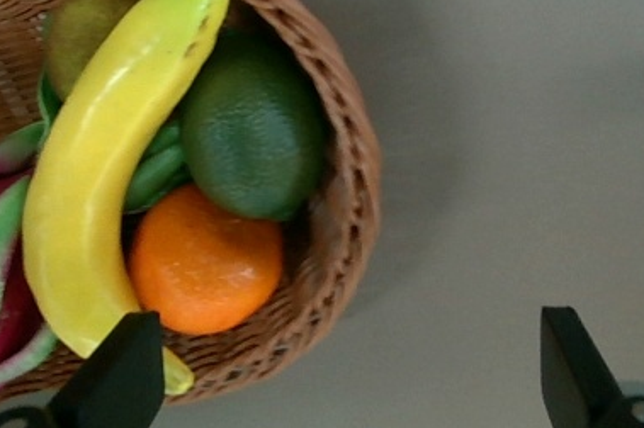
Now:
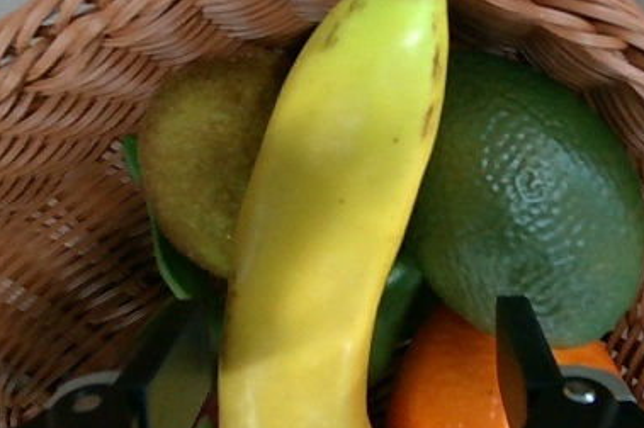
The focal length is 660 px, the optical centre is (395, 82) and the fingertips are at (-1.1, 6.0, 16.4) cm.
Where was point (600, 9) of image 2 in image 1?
[308, 34]
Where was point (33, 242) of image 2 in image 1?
out of view
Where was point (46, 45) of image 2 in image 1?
out of view
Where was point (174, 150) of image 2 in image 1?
[68, 24]
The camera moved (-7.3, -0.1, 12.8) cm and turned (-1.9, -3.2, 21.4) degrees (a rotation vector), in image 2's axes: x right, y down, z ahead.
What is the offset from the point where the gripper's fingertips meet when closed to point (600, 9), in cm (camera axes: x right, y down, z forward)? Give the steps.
In image 1: (308, 34)
Lens distortion: small
With the camera's turn undone = (308, 34) rotated by (1.9, 3.2, -21.4) degrees = (329, 41)
Disparity in x = 329 − 600 = -271 px
Pixels from centre = 329 − 395 = -66 px
Depth = (focal length × move right − pixels from centre × move ahead) / disparity = (660 × (-7.3) − (-66) × 12.8) / (-271) = (-4818 − (-844.8)) / (-271) = -3973.2 / (-271) = 14.7 cm
Right of the camera = (x − centre x) × depth / focal length = (600 − 395) × 14.7 / 660 = 4.6 cm
Down from the camera = (y − centre y) × depth / focal length = (9 − 82) × 14.7 / 660 = -1.6 cm
Offset = (right, down, depth) − fingertips = (4.6, -1.6, 14.7) − (-1.1, 6.0, 16.4) = (5.7, -7.6, -1.7) cm
Between the fingers? no
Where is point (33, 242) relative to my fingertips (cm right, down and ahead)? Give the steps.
In image 1: out of view, so can't triangulate
Depth ≈ 23.3 cm
Right of the camera = (x − centre x) × depth / focal length = (33 − 395) × 23.3 / 660 = -12.8 cm
Down from the camera = (y − centre y) × depth / focal length = (242 − 82) × 23.3 / 660 = 5.6 cm
Offset = (right, down, depth) − fingertips = (-12.8, 5.6, 23.3) − (-1.1, 6.0, 16.4) = (-11.7, -0.4, 6.9) cm
Between the fingers? no
